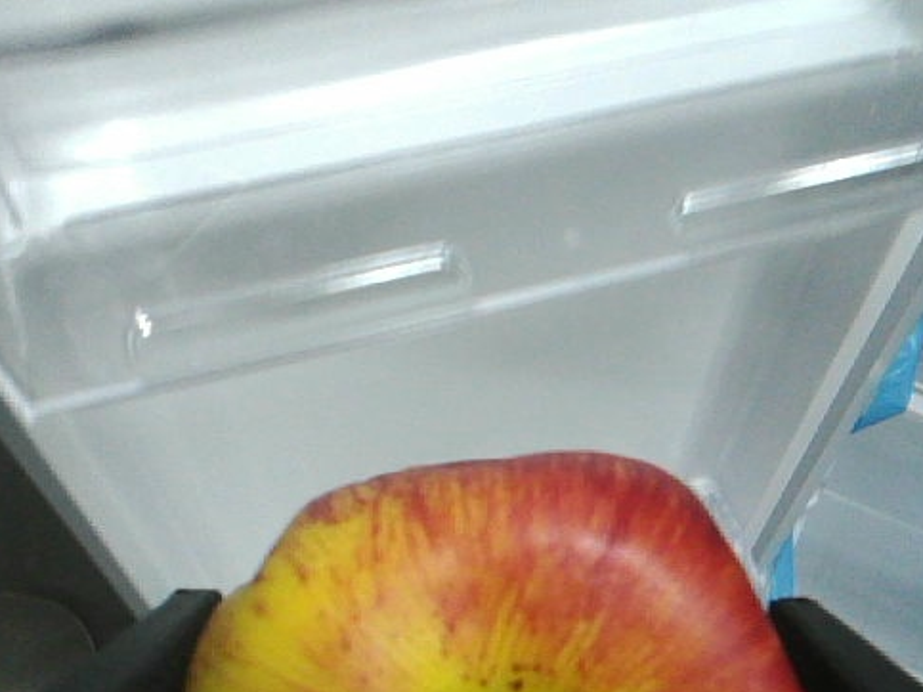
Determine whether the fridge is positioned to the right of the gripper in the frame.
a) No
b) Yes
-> a)
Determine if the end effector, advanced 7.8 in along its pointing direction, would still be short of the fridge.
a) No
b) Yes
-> a)
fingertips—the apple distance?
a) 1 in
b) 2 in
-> a)
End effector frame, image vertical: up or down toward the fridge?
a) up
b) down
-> a)
